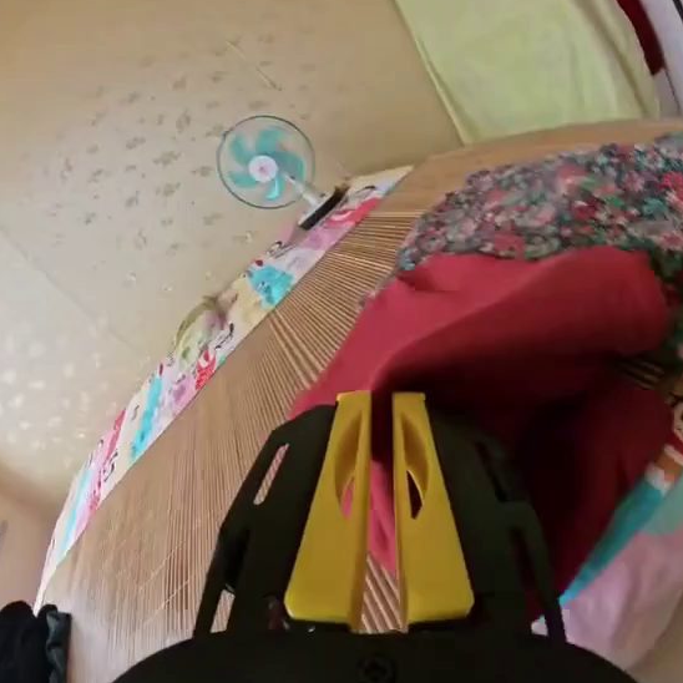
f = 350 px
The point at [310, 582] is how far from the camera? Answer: 5.7 cm
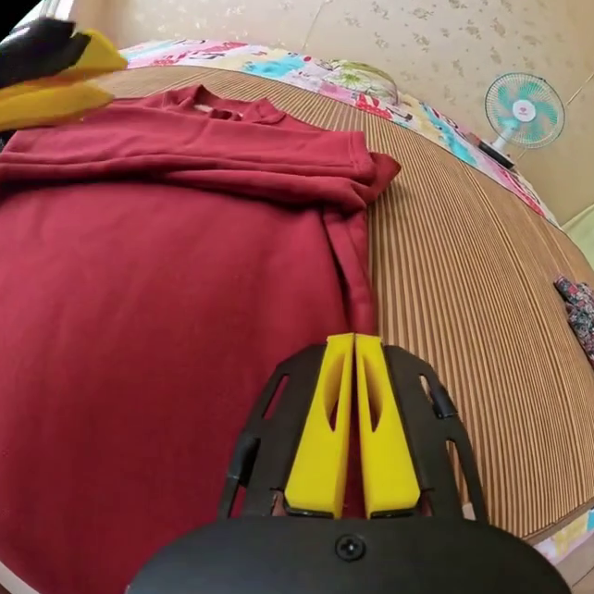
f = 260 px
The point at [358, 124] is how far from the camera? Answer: 48.7 cm
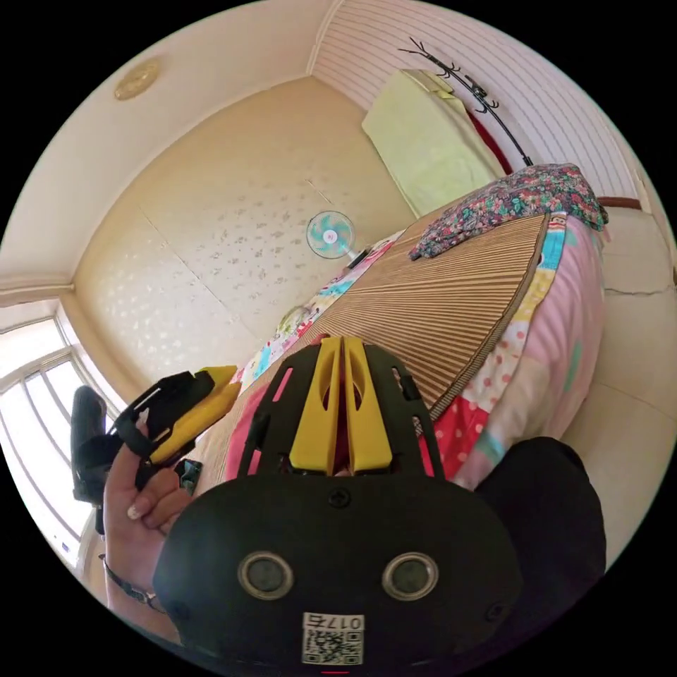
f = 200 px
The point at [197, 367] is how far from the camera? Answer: 153.6 cm
